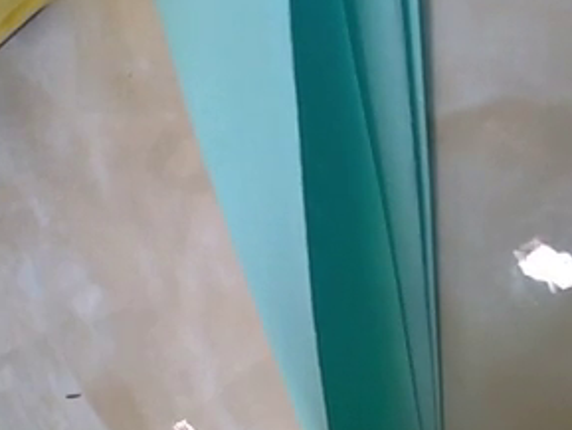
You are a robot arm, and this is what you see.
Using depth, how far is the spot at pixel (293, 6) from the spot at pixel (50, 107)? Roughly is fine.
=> They're about 7 centimetres apart.
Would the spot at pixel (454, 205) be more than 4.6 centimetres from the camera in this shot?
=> Yep
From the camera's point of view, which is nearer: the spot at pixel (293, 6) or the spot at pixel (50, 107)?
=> The spot at pixel (293, 6) is nearer.
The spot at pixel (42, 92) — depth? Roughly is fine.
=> Approximately 13 centimetres.
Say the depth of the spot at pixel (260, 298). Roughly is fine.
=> Depth: 10 centimetres.
